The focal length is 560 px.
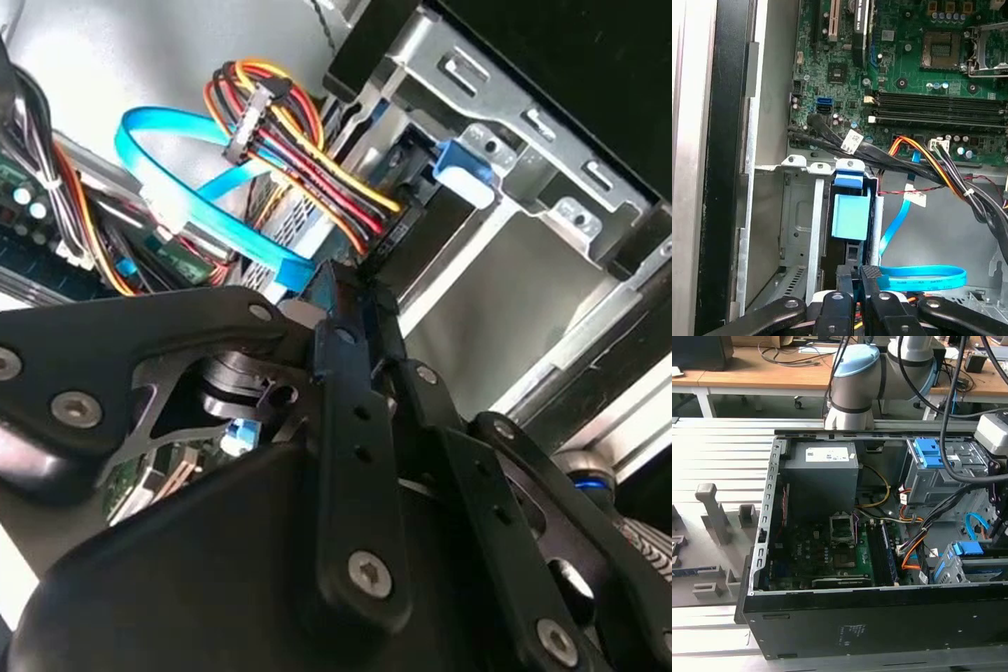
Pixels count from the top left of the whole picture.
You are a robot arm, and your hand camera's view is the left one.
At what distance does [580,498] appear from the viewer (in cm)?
10.9

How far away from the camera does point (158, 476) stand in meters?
0.30

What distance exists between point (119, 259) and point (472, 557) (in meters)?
0.23

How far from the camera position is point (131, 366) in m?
0.08

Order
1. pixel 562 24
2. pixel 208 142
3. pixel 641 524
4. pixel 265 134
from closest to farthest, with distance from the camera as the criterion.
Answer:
1. pixel 562 24
2. pixel 265 134
3. pixel 208 142
4. pixel 641 524

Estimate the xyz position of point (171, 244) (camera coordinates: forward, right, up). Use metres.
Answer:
(0.250, -0.075, 0.042)

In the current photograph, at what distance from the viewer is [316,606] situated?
60 millimetres

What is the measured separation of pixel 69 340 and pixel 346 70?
0.08 meters

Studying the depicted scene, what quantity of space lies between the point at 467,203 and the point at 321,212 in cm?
4.2

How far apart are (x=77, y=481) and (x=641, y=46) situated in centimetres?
13.7

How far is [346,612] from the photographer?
0.192 ft

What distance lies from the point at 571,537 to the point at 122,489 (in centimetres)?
26.5

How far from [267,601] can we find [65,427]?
3.2 centimetres

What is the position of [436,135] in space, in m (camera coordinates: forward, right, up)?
(0.147, 0.026, 0.053)

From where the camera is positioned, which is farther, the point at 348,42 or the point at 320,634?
the point at 348,42

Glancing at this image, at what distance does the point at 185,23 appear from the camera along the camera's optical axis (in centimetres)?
25.7

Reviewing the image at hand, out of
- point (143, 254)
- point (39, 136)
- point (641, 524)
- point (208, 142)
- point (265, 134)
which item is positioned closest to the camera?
point (265, 134)

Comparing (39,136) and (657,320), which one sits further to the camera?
(39,136)

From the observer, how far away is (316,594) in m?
0.06

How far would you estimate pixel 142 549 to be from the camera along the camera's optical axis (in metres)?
0.06

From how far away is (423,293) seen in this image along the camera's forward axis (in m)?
0.17

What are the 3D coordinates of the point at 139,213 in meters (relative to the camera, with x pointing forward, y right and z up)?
(0.241, -0.087, 0.054)
